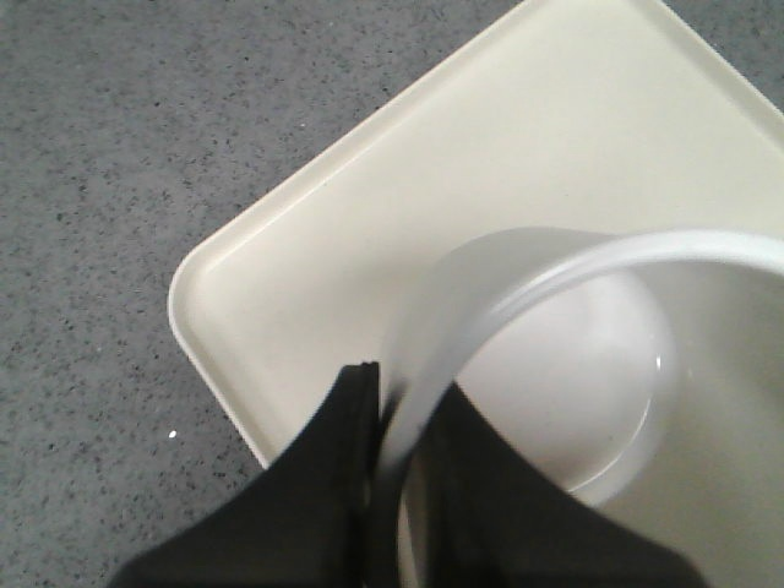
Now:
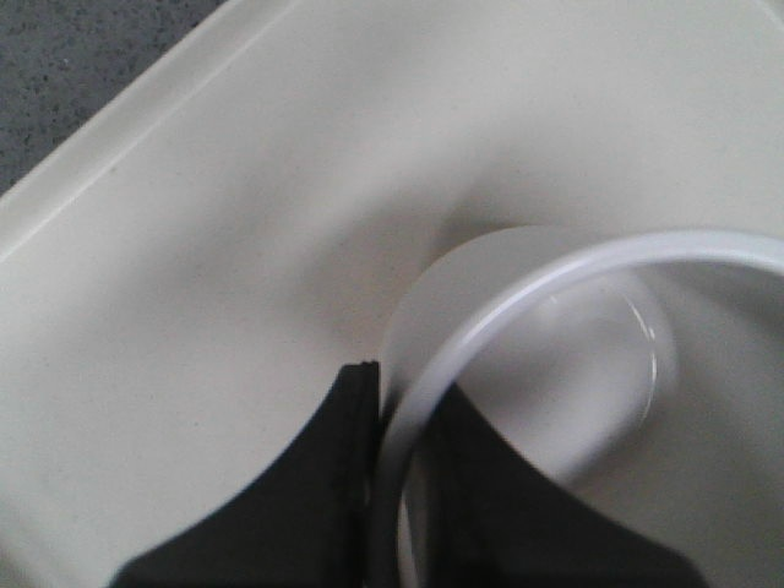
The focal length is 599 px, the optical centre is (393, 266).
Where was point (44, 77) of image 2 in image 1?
[290, 133]
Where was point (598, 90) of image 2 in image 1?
[620, 149]
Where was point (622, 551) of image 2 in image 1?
on the gripper
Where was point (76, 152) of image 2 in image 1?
[309, 172]
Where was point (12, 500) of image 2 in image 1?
[249, 371]
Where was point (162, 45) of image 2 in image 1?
[357, 118]
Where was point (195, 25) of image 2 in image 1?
[378, 107]
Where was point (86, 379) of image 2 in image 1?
[299, 302]
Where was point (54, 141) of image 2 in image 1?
[292, 168]
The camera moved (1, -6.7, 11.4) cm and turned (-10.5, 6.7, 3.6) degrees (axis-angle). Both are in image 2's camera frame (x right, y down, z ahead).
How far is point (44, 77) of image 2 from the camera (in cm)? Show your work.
In image 1: (290, 133)
Lens distortion: small
With the camera's turn undone = (290, 133) rotated by (10.5, -6.7, -3.6) degrees = (195, 15)
Parallax in x = 195 - 44 = 151 px
Pixels from centre = 195 - 393 = -198 px
Depth = (focal length * move right - pixels from centre * move ahead) / parallax = (599 * 1 - (-198) * 11.4) / 151 = (599 - (-2257.2)) / 151 = 2856.2 / 151 = 18.9 cm
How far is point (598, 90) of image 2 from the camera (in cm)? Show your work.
In image 1: (620, 149)
Lens distortion: small
With the camera's turn undone = (620, 149) rotated by (10.5, -6.7, -3.6) degrees = (542, 24)
Parallax in y = 24 - 90 = -66 px
Pixels from centre = 24 - 266 = -242 px
Depth = (focal length * move down - pixels from centre * move ahead) / parallax = (599 * (-6.7) - (-242) * 11.4) / (-66) = (-4013.3 - (-2758.8)) / (-66) = -1254.5 / (-66) = 19.0 cm
